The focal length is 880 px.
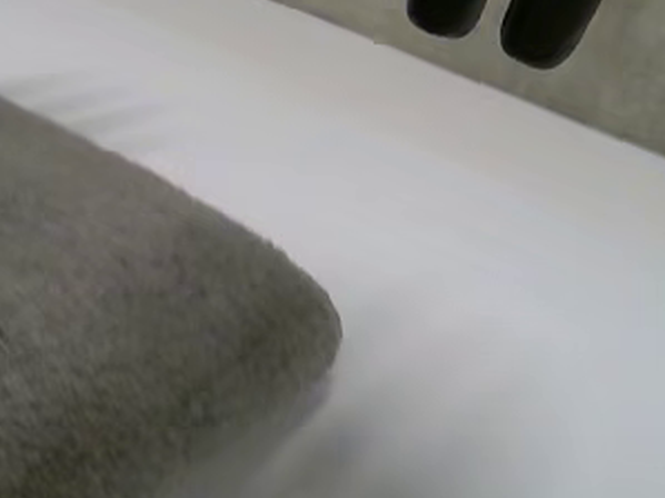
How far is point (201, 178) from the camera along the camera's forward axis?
408 millimetres

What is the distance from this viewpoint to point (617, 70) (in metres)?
0.610

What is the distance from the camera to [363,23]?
689 millimetres

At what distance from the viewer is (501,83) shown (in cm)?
65.0
